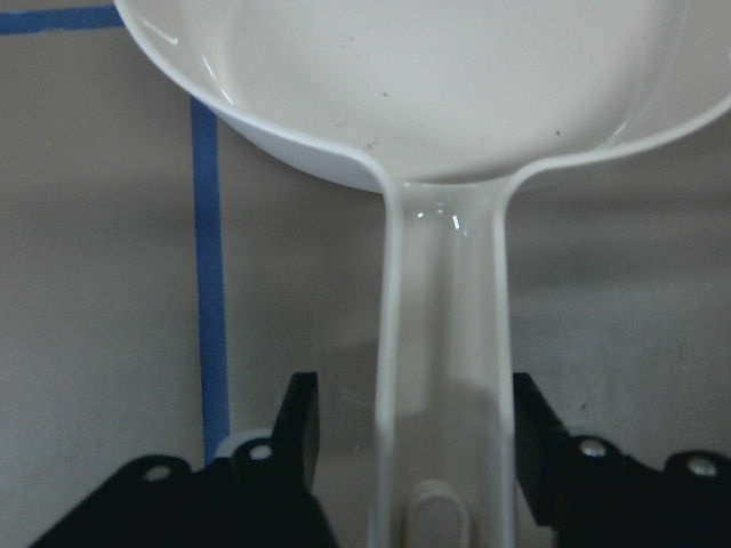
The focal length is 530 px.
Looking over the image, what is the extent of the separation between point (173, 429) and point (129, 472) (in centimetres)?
10.3

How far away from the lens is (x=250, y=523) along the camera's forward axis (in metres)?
0.086

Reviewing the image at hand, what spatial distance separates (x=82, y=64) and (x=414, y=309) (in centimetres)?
17.0

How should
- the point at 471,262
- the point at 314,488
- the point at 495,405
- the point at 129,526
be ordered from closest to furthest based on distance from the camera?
the point at 129,526 → the point at 495,405 → the point at 471,262 → the point at 314,488

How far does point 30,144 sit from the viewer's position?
0.676ft

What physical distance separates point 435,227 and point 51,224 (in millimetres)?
149

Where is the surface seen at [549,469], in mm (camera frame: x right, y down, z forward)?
(34, 39, 104)

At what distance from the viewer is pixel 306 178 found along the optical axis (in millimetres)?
206

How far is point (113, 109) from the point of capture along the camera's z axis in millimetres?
208

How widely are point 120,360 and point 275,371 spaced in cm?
5.7

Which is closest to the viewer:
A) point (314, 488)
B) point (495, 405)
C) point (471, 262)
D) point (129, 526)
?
point (129, 526)

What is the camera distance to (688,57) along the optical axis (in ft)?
0.642

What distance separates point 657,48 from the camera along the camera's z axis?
208 mm

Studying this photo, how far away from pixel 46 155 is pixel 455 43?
165 millimetres

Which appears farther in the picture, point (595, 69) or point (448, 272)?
point (595, 69)

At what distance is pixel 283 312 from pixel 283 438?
0.096 m

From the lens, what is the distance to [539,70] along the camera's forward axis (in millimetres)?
209

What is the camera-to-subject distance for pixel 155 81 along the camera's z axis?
210 mm

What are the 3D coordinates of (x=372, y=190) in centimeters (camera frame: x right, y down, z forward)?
(-0.1, -2.9, 18.5)

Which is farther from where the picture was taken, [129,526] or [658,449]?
[658,449]

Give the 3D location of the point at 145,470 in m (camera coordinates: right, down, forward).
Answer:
(-0.042, 0.036, 0.098)

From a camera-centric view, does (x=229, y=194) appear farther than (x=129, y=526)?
Yes

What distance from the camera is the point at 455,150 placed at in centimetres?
20.4
